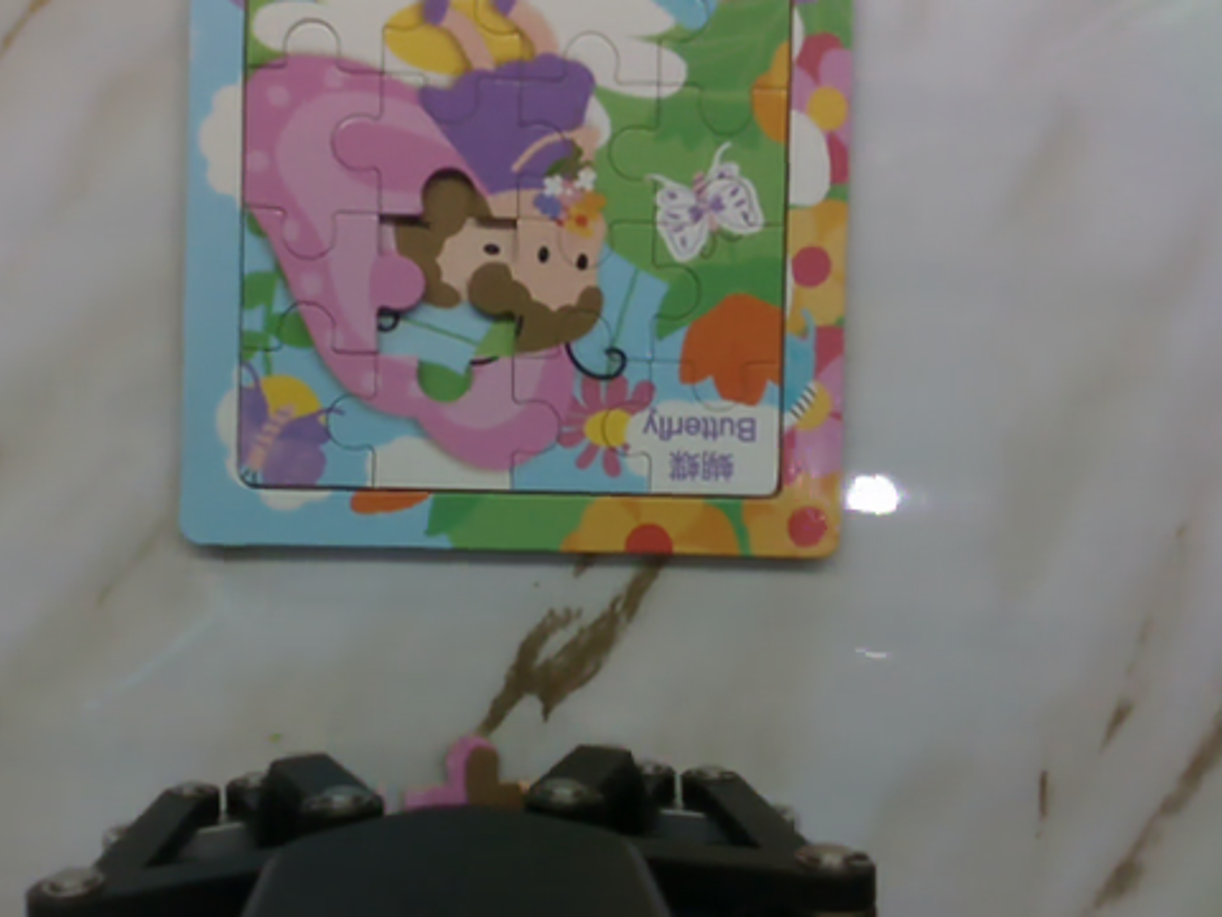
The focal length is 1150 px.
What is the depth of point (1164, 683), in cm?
26.8
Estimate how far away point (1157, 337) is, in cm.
26.8
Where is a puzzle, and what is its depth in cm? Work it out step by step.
Position in the image: (515, 215)
Endpoints: (189, 265), (843, 279)
Apparent span = √((843 − 189)² + (279 − 265)²) = 654 px
Physical span ≈ 14.6 cm
Depth = focal length × physical span / apparent span = 1150 × 14.6 / 654 = 25.7 cm
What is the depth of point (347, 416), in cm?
25.5
